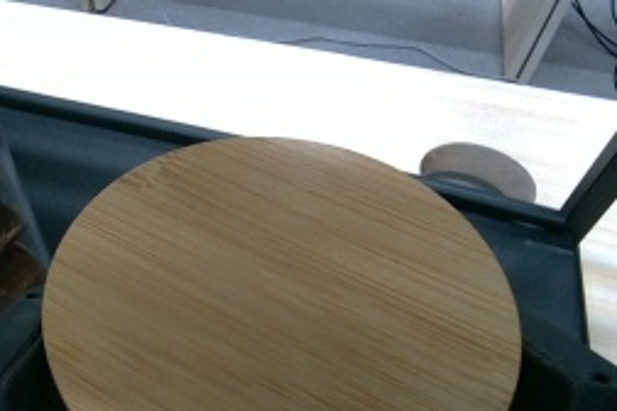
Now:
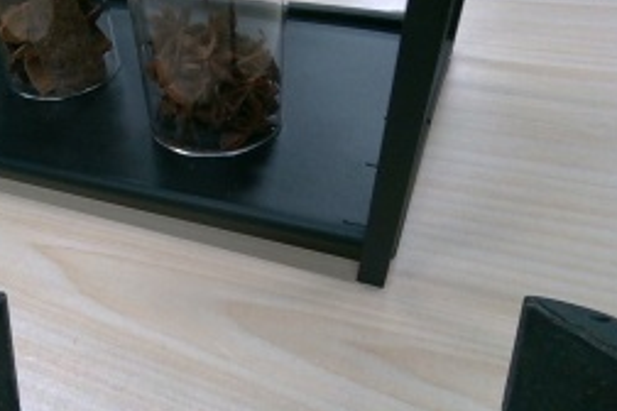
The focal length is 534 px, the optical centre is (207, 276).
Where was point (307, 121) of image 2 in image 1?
out of view
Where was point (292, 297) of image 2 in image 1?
out of view
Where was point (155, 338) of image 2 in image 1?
out of view
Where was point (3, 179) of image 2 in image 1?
out of view
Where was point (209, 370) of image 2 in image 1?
out of view
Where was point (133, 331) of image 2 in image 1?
out of view
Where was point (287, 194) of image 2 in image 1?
out of view
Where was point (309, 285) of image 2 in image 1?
out of view
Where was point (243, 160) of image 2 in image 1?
out of view
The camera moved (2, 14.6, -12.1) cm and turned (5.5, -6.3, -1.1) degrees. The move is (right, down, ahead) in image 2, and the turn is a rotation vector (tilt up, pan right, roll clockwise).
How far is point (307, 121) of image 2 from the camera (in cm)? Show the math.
In image 1: out of view, so can't triangulate
Depth: about 25.4 cm
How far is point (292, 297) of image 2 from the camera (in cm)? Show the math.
In image 1: out of view, so can't triangulate
Depth: about 19.2 cm
